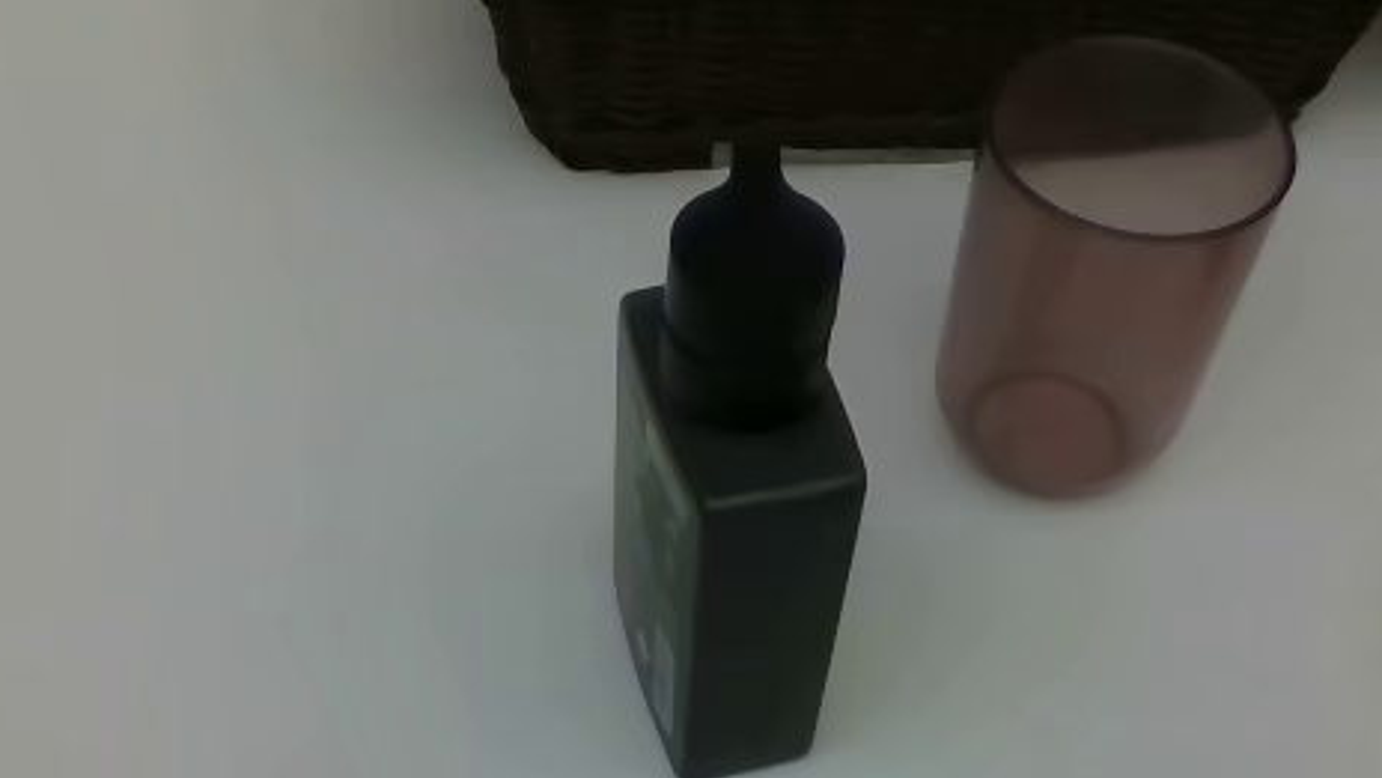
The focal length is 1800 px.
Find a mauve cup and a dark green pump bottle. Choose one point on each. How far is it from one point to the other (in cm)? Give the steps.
Mauve cup: at (1103, 266), depth ≈ 39.0 cm
Dark green pump bottle: at (737, 549), depth ≈ 34.2 cm
Gap in the image plane ≈ 10.1 cm
Depth gap = 39.0 - 34.2 = 4.8 cm
Distance = √(gap in the image plane² + depth gap²) = √(10.1² + 4.8²) = 11.2 cm
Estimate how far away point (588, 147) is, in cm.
51.8
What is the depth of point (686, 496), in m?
0.339
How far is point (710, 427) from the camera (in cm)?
34.2
